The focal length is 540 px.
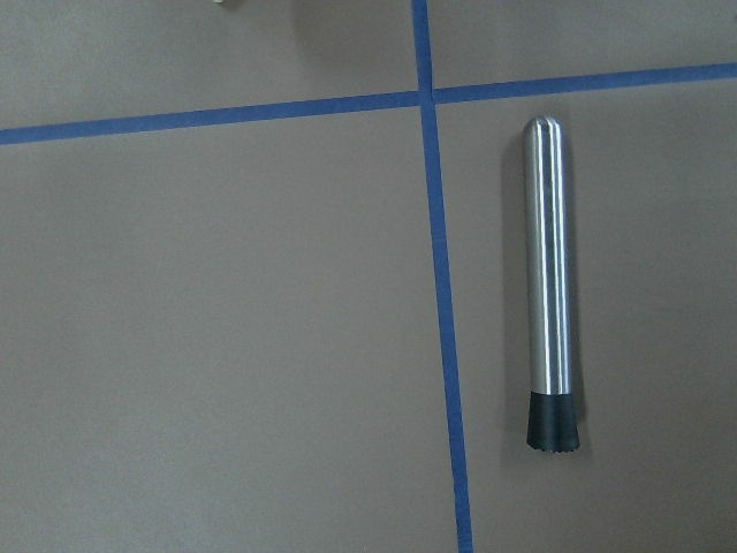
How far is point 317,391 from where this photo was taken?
14.13 inches

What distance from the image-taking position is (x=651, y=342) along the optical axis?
35.7 cm

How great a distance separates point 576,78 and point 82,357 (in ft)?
1.23

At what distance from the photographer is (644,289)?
13.98 inches

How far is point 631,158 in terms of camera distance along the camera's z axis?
1.151ft

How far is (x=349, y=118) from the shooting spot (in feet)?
1.15

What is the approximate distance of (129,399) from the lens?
35.9cm

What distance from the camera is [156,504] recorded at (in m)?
0.36

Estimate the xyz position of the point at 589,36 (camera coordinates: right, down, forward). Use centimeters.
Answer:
(14.3, -15.8, 34.7)

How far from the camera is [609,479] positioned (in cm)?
36.2

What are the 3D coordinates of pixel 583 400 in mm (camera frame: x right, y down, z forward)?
(144, 81, 359)

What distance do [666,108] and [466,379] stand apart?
0.22 m

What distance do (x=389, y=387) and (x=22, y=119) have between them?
300 mm

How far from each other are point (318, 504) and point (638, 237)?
278 mm

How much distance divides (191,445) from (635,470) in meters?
0.30

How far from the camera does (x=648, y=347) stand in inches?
14.06

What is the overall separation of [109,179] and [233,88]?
0.10 metres

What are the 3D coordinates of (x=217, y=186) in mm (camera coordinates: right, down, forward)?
(-100, -61, 352)
